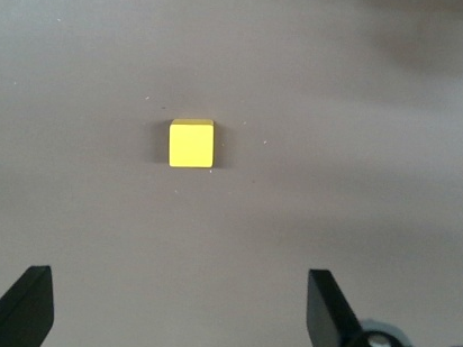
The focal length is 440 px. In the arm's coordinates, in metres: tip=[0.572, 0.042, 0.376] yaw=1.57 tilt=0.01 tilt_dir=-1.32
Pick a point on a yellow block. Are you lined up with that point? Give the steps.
Yellow block: at (191, 134)
Where the gripper would land: (203, 138)
Offset right in the picture ≈ -0.014 m
Offset up in the picture ≈ 0.005 m
Picture right, in the arm's axes = (cos(yaw), sin(yaw)) = (cos(1.57), sin(1.57)) = (0.001, 1.000)
Picture up, in the arm's axes = (-sin(yaw), cos(yaw)) = (-1.000, 0.001)
Move = offset right × picture right + offset up × picture up = -0.014 × (0.001, 1.000) + 0.005 × (-1.000, 0.001) = (-0.005, -0.014) m
Goal = tip + move = (0.572, 0.042) + (-0.005, -0.014) = (0.567, 0.028) m
Distance to move = √((-0.005)² + (-0.014)²) = 0.015 m
Lined up (within 0.02 m)? 0.015 < 0.02, so yes
